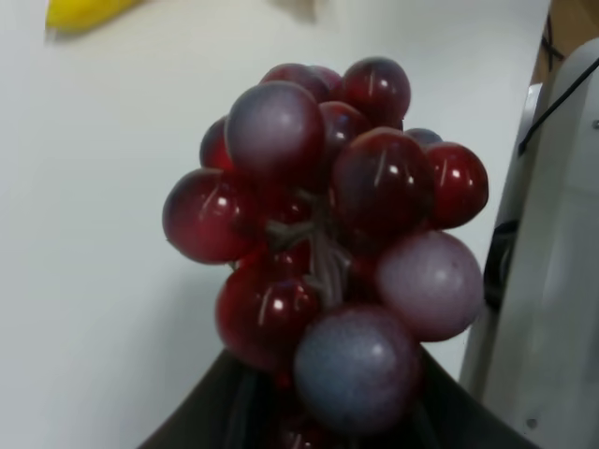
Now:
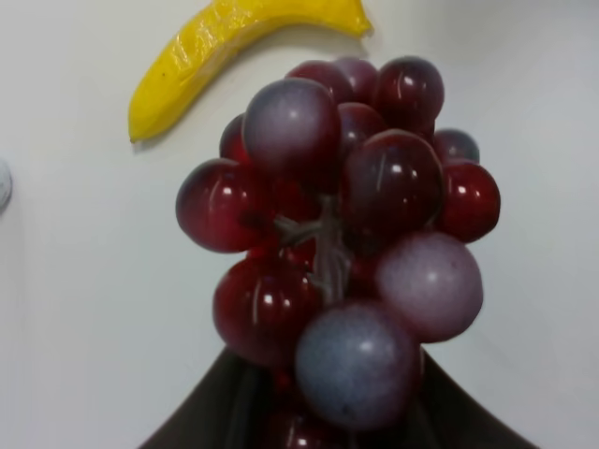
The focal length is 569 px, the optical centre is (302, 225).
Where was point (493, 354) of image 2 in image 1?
hidden
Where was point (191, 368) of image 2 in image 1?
[40, 287]
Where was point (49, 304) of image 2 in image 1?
out of view
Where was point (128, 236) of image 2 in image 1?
[11, 130]
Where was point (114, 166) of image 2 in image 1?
[18, 51]
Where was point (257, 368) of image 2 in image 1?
on the gripper
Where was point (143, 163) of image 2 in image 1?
[51, 58]
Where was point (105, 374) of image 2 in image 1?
out of view
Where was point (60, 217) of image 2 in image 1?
out of view
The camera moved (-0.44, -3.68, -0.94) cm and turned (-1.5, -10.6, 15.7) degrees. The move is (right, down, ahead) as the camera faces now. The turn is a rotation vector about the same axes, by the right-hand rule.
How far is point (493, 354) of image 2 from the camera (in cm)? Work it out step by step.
Match in image 1: hidden, so can't triangulate
Depth ≈ 37.3 cm
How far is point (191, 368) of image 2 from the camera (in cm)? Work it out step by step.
Match in image 1: (40, 287)
Lens distortion: small
Without the rotation = (40, 287) rotated by (1.5, 10.6, -15.7) degrees = (181, 319)
Parallax in y = 319 - 368 = -49 px
Pixels from centre = 319 - 225 = 94 px
Depth = (focal length * move down - pixels from centre * move ahead) / parallax = (569 * (-3.68) - 94 * (-0.94)) / (-49) = (-2093.92 - (-88.36)) / (-49) = -2005.56 / (-49) = 40.9 cm
